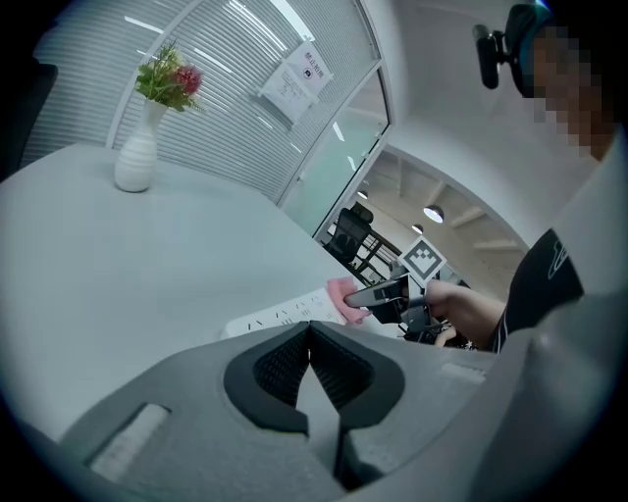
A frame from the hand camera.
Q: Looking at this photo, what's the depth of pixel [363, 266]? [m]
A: 2.117 meters.
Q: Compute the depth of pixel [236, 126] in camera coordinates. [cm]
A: 60.3 centimeters.
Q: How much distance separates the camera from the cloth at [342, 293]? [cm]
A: 28.5 centimeters.
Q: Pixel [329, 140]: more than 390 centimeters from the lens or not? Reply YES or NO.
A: NO.
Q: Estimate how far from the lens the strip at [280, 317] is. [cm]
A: 17.9 centimeters.
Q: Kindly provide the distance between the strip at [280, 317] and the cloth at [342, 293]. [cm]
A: 14.7 centimeters.
